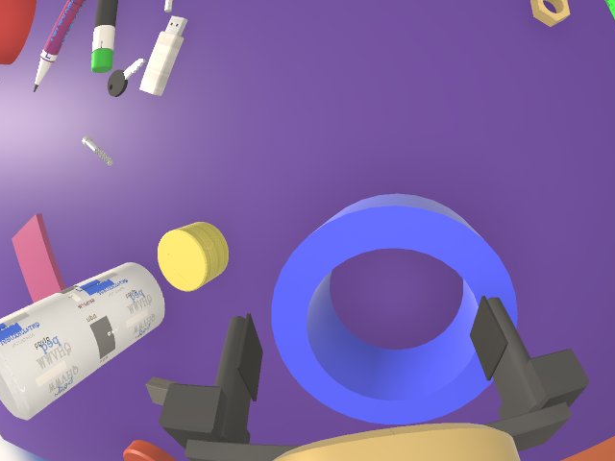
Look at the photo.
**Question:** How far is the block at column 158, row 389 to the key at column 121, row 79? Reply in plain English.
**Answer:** Close to 23.9 centimeters.

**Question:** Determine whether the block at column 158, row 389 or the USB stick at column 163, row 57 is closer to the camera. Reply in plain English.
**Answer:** The USB stick is in front.

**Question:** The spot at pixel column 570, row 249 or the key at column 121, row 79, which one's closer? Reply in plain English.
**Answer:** The spot at pixel column 570, row 249, I think.

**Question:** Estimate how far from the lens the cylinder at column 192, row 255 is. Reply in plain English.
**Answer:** Around 18.0 centimeters.

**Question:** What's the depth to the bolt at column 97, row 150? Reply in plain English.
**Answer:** About 21.6 centimeters.

